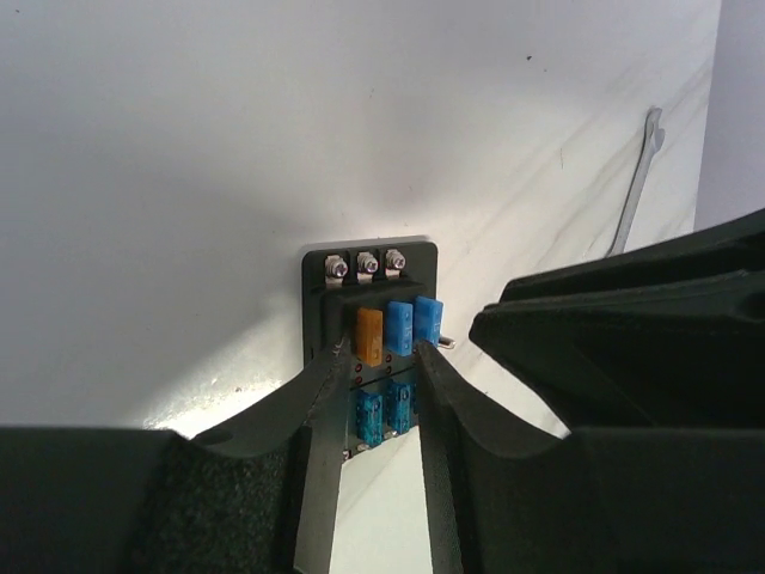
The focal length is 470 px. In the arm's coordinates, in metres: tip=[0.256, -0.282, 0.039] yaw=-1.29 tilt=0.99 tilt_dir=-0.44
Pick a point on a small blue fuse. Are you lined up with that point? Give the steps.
Small blue fuse: pixel (367, 401)
Spot straight below the gripper: (321, 331)
Offset right in the picture: about 0.014 m
Offset up in the picture: about -0.028 m
Picture right, in the arm's axes = (cos(yaw), sin(yaw)) = (cos(-1.29), sin(-1.29)) = (0.277, -0.961)
Picture up, in the arm's axes = (-sin(yaw), cos(yaw)) = (0.961, 0.277)
Move = offset right * picture right + offset up * picture up = 0.014 * (0.277, -0.961) + (-0.028) * (0.961, 0.277) = (-0.023, -0.021) m
Target = tip + move = (0.256, -0.282) + (-0.023, -0.021) = (0.233, -0.303) m
Length of the move = sqrt((-0.023)^2 + (-0.021)^2) = 0.031 m
Lined up (within 0.02 m)? 0.031 >= 0.02, so no
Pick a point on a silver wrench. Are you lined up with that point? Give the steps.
Silver wrench: pixel (654, 134)
Spot straight below the gripper: (321, 331)
Offset right in the picture: about 0.353 m
Offset up in the picture: about 0.097 m
Picture right, in the arm's axes = (cos(yaw), sin(yaw)) = (cos(-1.29), sin(-1.29)) = (0.277, -0.961)
Picture up, in the arm's axes = (-sin(yaw), cos(yaw)) = (0.961, 0.277)
Move = offset right * picture right + offset up * picture up = 0.353 * (0.277, -0.961) + 0.097 * (0.961, 0.277) = (0.191, -0.312) m
Target = tip + move = (0.256, -0.282) + (0.191, -0.312) = (0.447, -0.594) m
Length of the move = sqrt(0.191^2 + (-0.312)^2) = 0.366 m
Lined up (within 0.02 m)? 0.366 >= 0.02, so no
